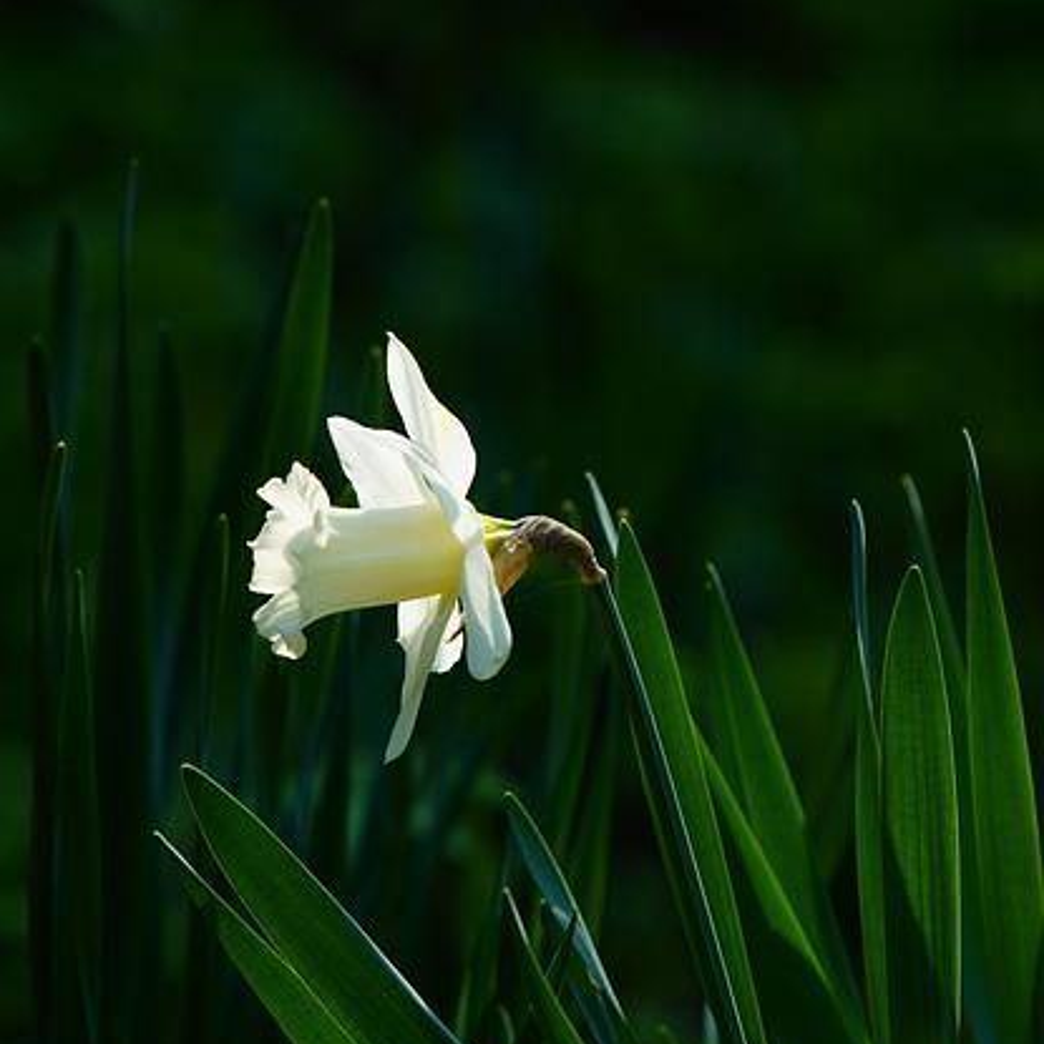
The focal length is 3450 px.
how far away is the green leaf near x=693, y=851 from the camera in this shot
[metres] No need to be exact.
0.70 metres
What's the 3D distance the brown withered bud sheath near x=544, y=544 to the daffodil petal near x=418, y=670, in metres? No need to be exact.
0.04 metres
distance camera the daffodil petal near x=418, y=670
[metres] No need to be exact.
0.69 metres
Tell me how far into the scene the brown withered bud sheath sits, measured from the camera. [metres] No need to be exact.
0.69 metres
